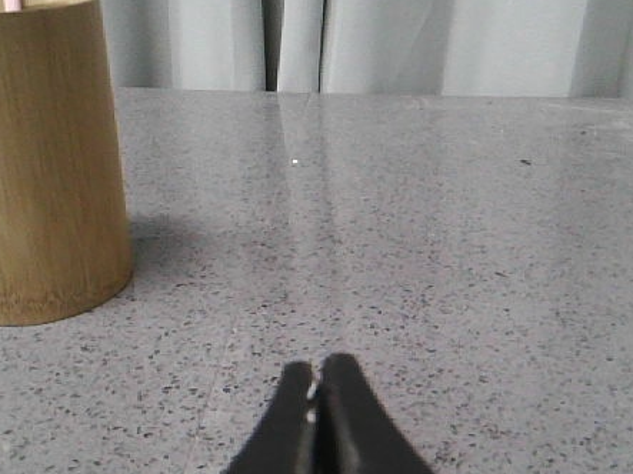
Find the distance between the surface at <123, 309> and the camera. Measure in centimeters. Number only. 31.1
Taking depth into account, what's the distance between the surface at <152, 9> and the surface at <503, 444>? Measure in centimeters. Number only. 57.2
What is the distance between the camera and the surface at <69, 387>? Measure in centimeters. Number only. 26.3
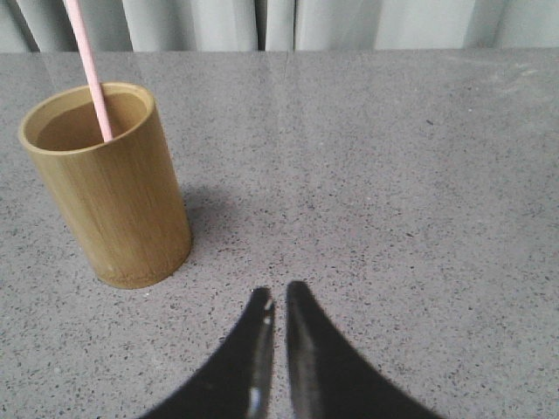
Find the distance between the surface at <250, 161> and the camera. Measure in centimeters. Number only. 43.2
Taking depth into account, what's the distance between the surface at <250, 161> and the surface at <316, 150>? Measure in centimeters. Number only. 7.0
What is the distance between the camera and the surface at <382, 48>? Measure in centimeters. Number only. 64.5
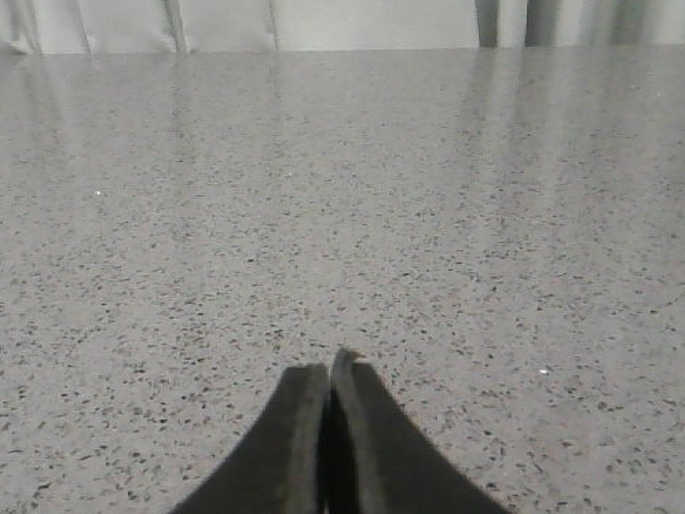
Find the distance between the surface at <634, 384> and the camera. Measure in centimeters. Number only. 22.1
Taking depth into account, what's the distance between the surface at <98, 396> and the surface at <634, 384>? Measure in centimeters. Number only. 17.3
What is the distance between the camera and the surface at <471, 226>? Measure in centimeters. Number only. 32.1
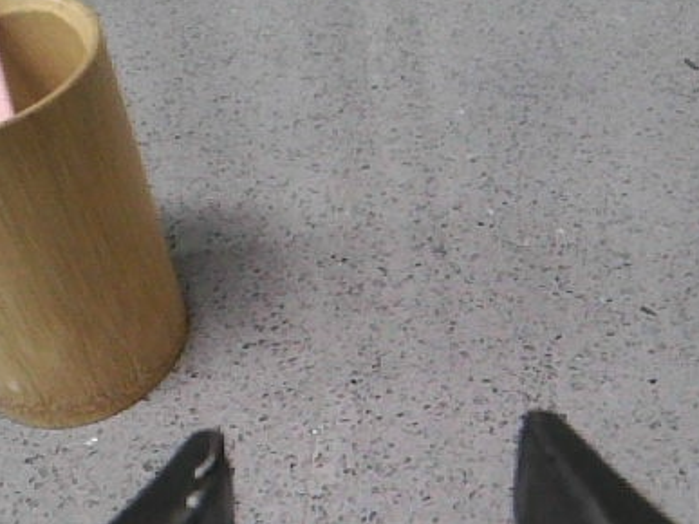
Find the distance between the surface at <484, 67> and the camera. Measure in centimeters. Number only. 46.1
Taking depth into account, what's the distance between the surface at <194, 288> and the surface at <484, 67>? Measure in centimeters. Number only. 20.0
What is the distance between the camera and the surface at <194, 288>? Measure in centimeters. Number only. 36.3
